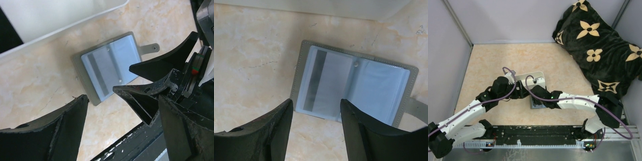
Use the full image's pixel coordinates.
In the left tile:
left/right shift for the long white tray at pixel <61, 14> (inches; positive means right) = -4.1
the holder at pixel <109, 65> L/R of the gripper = left
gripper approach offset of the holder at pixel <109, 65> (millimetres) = 134
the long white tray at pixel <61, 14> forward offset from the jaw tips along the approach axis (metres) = 0.163
